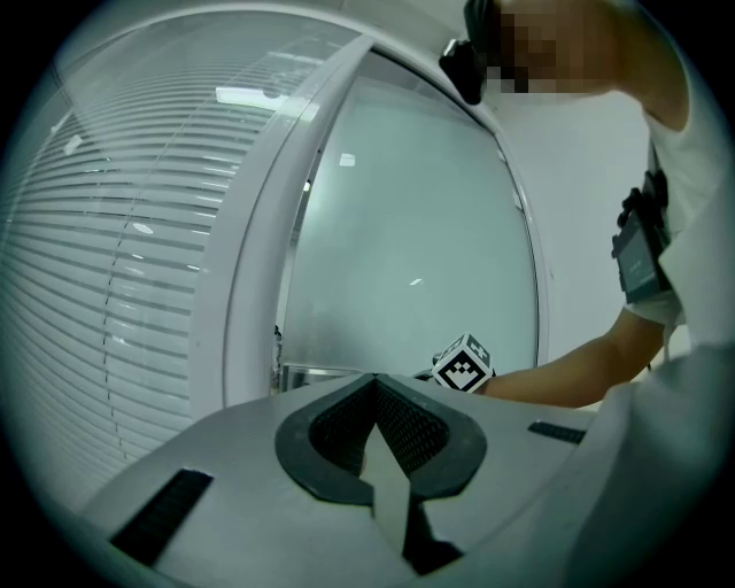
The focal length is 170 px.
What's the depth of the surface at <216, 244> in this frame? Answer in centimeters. 13.2cm
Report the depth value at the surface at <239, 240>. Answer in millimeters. 138mm
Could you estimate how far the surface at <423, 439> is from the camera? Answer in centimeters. 6.3cm
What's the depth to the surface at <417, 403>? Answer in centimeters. 7.1cm
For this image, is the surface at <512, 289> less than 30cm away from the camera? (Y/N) N
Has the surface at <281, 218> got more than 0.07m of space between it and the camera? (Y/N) Y
